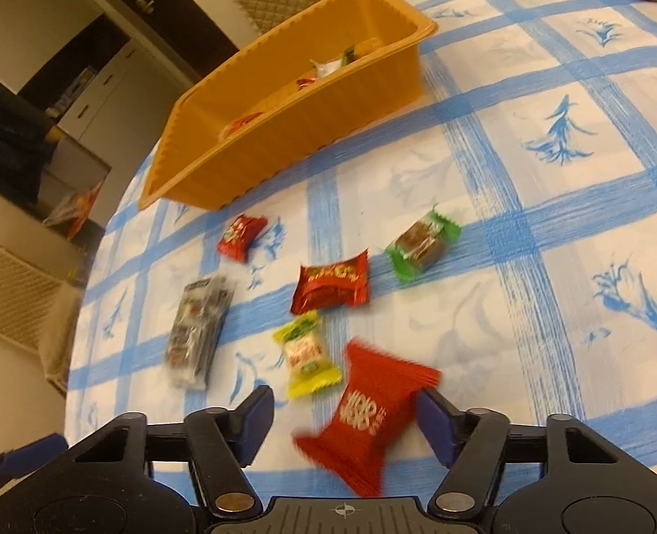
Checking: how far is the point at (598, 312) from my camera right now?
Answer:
14.1 centimetres
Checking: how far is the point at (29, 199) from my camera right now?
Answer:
172.7 centimetres
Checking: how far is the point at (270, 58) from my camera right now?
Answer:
38.7 centimetres
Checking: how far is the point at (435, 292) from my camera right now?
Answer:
19.3 centimetres
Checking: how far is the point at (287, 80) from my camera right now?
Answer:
40.6 centimetres
